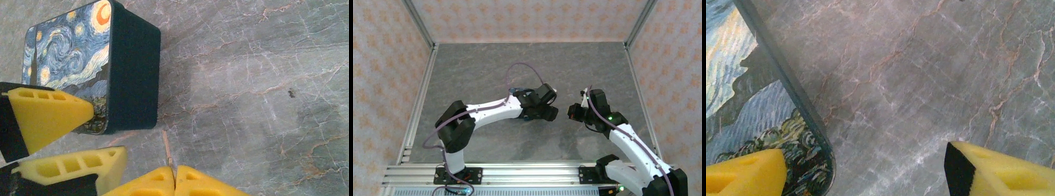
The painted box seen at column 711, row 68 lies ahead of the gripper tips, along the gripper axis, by 0.5 inches.
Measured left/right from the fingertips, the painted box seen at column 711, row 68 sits 2.3 inches left.
